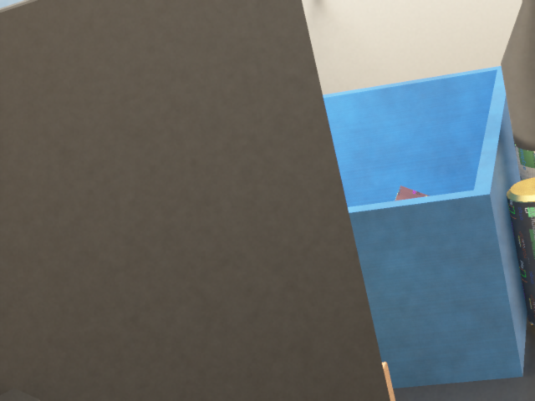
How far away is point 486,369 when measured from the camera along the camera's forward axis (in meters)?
1.062

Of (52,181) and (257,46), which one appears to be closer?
(52,181)

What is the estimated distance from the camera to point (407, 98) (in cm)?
139.0

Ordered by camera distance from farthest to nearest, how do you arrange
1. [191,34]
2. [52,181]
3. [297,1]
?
[297,1]
[191,34]
[52,181]

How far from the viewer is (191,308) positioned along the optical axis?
2.157ft

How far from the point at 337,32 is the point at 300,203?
190.2 cm

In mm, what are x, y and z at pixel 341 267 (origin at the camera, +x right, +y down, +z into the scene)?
(44, 40, 726)

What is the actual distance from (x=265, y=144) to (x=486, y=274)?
40.7cm

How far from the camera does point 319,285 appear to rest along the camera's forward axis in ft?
2.350

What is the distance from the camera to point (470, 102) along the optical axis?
1376 mm

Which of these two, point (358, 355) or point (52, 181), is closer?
point (52, 181)

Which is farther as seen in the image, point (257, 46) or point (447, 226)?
point (447, 226)

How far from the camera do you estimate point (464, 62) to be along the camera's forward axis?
2.101 metres

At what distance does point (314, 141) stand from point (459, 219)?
344 millimetres

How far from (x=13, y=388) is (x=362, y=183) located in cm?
88.8

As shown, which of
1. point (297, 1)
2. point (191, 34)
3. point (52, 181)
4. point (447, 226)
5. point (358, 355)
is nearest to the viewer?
point (52, 181)

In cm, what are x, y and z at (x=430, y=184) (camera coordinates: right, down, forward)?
(18.9, -1.9, 142.2)

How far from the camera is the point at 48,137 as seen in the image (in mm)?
591

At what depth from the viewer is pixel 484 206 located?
1007 mm

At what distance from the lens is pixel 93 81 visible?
1.981 ft

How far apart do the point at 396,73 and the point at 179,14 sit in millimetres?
1534

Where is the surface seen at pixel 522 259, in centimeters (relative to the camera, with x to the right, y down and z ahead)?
(22.9, 5.3, 110.9)

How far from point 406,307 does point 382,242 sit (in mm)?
63
